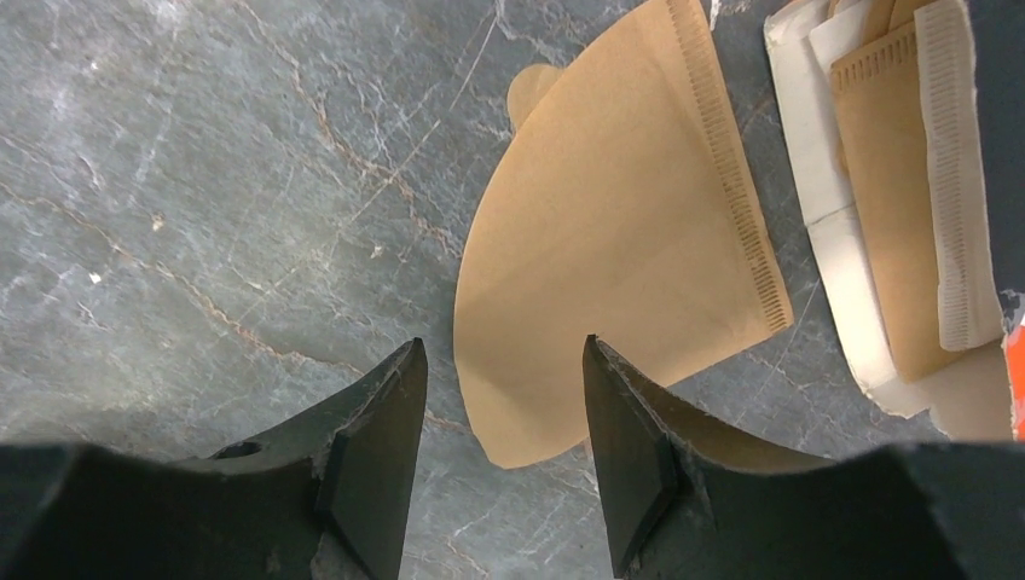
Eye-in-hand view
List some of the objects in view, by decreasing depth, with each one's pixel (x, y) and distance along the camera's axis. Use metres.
brown paper coffee filter: [624, 208]; 0.154 m
brown paper coffee filter: [526, 90]; 0.139 m
brown paper coffee filter: [875, 87]; 0.137 m

